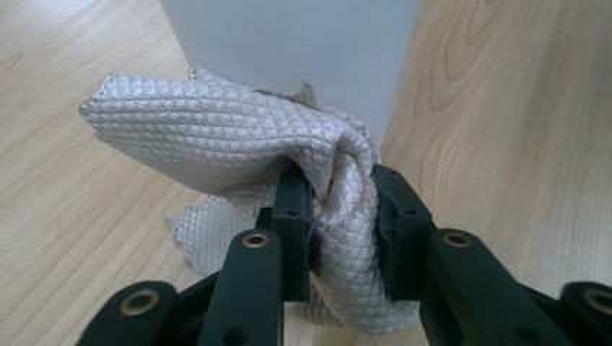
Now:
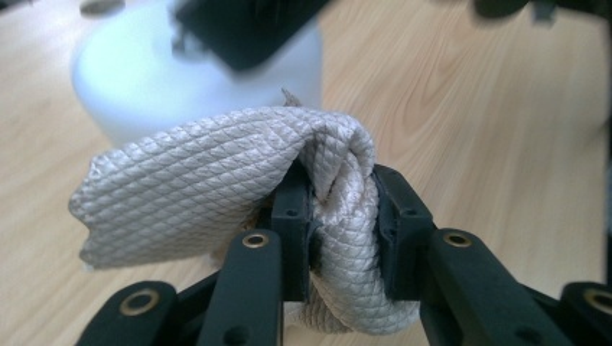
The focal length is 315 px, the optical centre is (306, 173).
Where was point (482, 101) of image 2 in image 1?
[542, 37]
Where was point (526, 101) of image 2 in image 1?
[599, 34]
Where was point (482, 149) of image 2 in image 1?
[545, 95]
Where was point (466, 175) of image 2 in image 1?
[526, 128]
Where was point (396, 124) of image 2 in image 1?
[436, 68]
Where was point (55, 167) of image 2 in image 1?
[32, 131]
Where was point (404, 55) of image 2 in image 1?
out of view
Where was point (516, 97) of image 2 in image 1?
[585, 29]
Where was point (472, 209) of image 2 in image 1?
[536, 170]
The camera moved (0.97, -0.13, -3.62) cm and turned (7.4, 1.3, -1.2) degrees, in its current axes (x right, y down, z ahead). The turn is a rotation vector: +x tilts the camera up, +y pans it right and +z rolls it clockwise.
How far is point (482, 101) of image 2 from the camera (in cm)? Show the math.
Match in image 1: (542, 37)
Lens distortion: small
With the camera's turn undone = (542, 37) rotated by (-7.4, -1.3, 1.2) degrees = (523, 89)
Parallax in x = 523 − 482 = 41 px
Pixels from centre = 523 − 306 = 217 px
Depth = (focal length × move right − pixels from centre × move ahead) / parallax = (315 × 0.97 − 217 × (-3.62)) / 41 = (305.55 − (-785.54)) / 41 = 1091.09 / 41 = 26.6 cm
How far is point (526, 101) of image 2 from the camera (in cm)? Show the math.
Match in image 1: (599, 34)
Lens distortion: small
With the camera's turn undone = (599, 34) rotated by (-7.4, -1.3, 1.2) degrees = (576, 88)
Parallax in x = 576 − 526 = 50 px
Pixels from centre = 576 − 306 = 270 px
Depth = (focal length × move right − pixels from centre × move ahead) / parallax = (315 × 0.97 − 270 × (-3.62)) / 50 = (305.55 − (-977.4)) / 50 = 1282.95 / 50 = 25.7 cm
